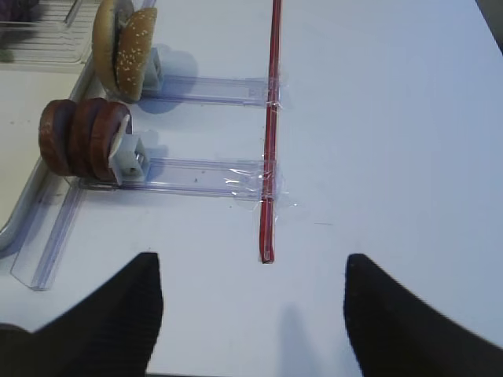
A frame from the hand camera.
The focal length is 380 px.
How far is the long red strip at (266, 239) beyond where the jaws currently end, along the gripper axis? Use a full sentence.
The remaining forward travel before the fingers are even with the long red strip at (266, 239) is 17.1 cm.
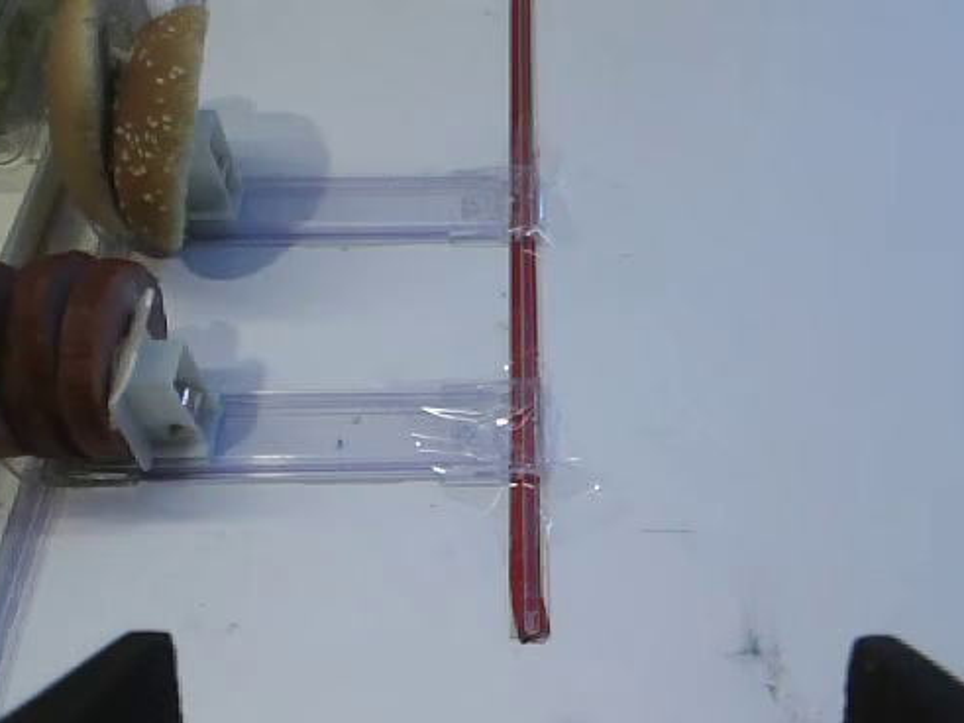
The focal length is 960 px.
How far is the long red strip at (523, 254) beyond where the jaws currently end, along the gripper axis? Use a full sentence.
The remaining forward travel before the fingers are even with the long red strip at (523, 254) is 28.9 cm.
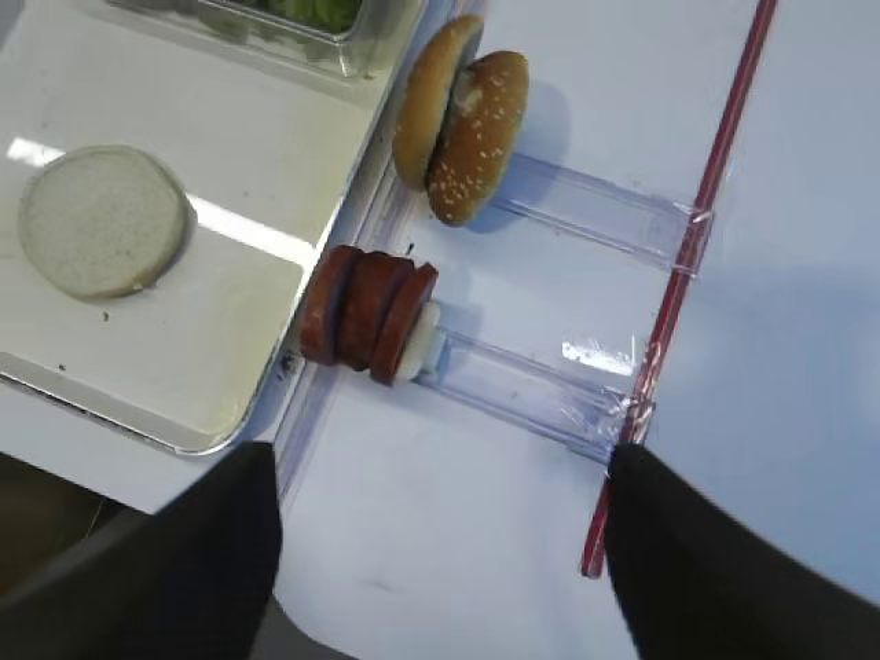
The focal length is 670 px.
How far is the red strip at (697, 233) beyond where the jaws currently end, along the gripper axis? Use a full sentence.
The remaining forward travel before the fingers are even with the red strip at (697, 233) is 27.7 cm.
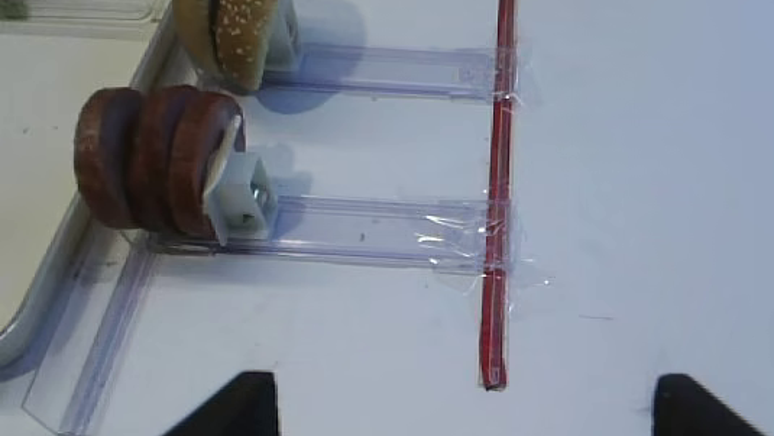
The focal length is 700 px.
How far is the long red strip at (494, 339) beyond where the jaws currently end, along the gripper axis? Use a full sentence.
The remaining forward travel before the fingers are even with the long red strip at (494, 339) is 17.5 cm.
